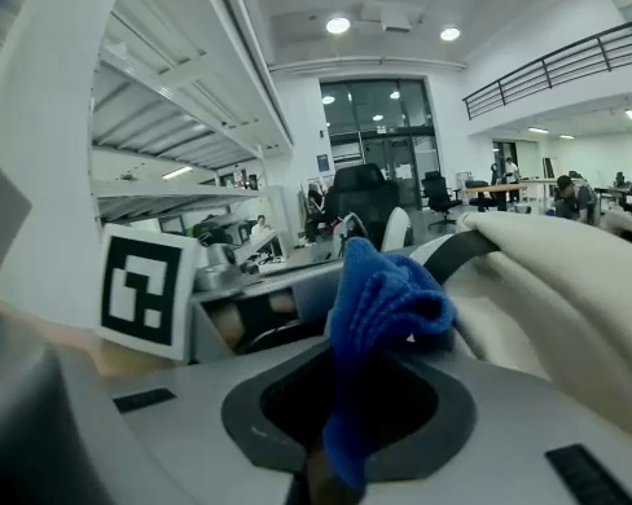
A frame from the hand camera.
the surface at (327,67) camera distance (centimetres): 414
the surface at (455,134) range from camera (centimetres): 440
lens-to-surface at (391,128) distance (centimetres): 486
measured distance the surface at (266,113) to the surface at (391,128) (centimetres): 416
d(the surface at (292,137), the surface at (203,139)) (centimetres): 395
